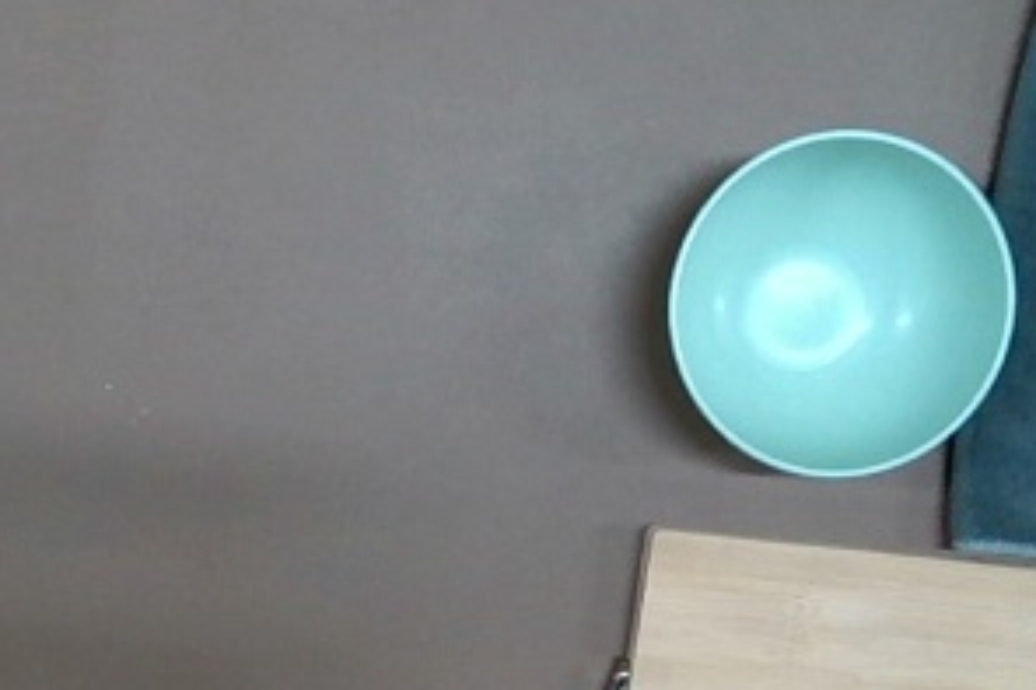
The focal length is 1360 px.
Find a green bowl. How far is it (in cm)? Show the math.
Pixel: (841, 299)
Edge pixels: (670, 302), (1013, 302)
Size in the image = 1013 - 670 = 343 px
Real size: about 13.1 cm
Distance from the camera = focal length * real size / size in the image = 1360 * 13.1 / 343 = 51.9 cm
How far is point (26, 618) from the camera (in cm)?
60.6
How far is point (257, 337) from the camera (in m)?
0.585
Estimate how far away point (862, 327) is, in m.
0.566
